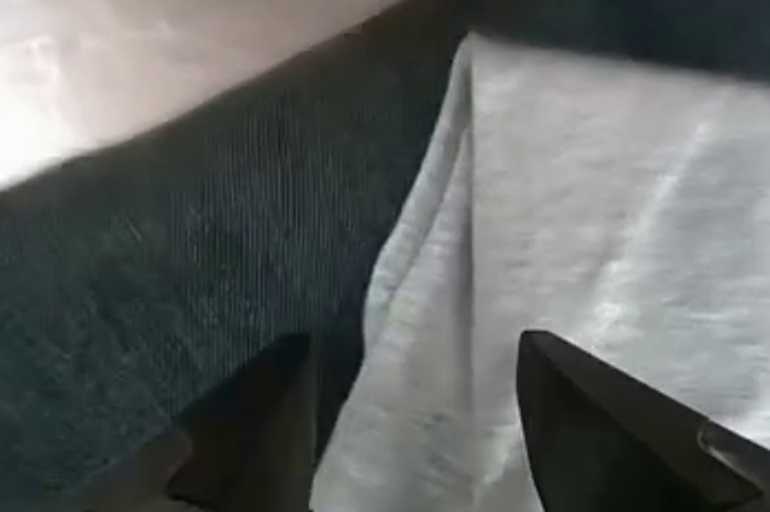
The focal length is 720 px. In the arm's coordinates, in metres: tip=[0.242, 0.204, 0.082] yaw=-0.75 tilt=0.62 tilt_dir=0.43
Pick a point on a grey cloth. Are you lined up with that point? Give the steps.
Grey cloth: at (632, 246)
Going straight down, the gripper lands at: (349, 376)
Gap right in the picture ~ 0.065 m
Gap up in the picture ~ 0.030 m
Picture right, in the arm's axes = (cos(yaw), sin(yaw)) = (cos(-0.75), sin(-0.75)) = (0.732, -0.682)
Picture up, in the arm's axes = (-sin(yaw), cos(yaw)) = (0.682, 0.732)
Move = gap right * picture right + gap up * picture up = 0.065 * (0.732, -0.682) + 0.030 * (0.682, 0.732) = (0.068, -0.022) m
Target = tip + move = (0.242, 0.204) + (0.068, -0.022) = (0.310, 0.182) m
Length of the move = sqrt(0.068**2 + (-0.022)**2) = 0.071 m
Lined up (within 0.02 m)? 0.071 >= 0.02, so no
